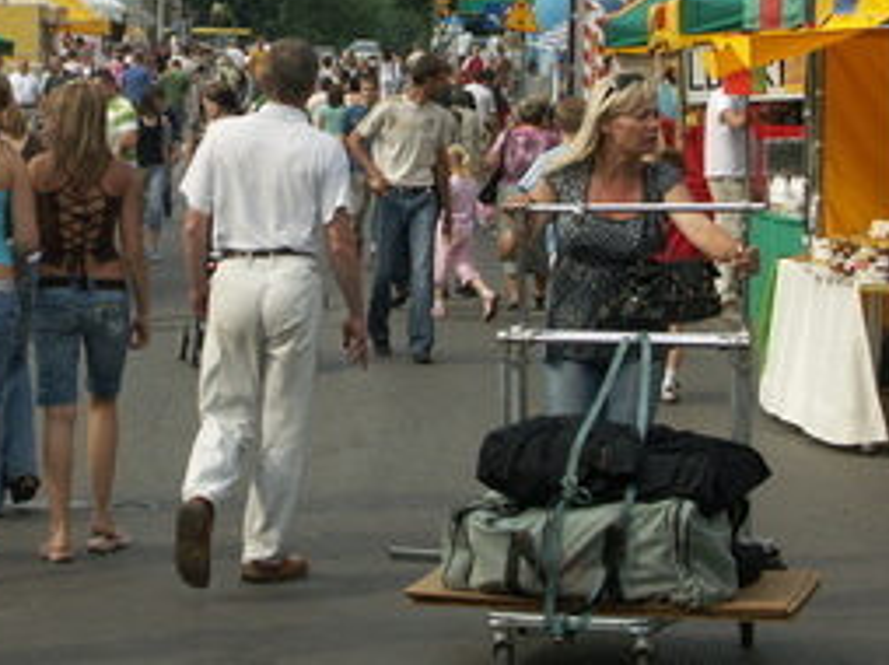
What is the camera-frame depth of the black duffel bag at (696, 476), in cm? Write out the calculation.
Edges: (640, 451), (768, 480)
True size parallel to the image plane ≈ 36.8 cm
Size in the image = sqrt((768 - 640)^2 + (480 - 451)^2) = 131 px
Focal length ≈ 2430 px
Distance from the camera = focal length * true size / size in the image = 2430 * 36.8 / 131 = 682.6 cm
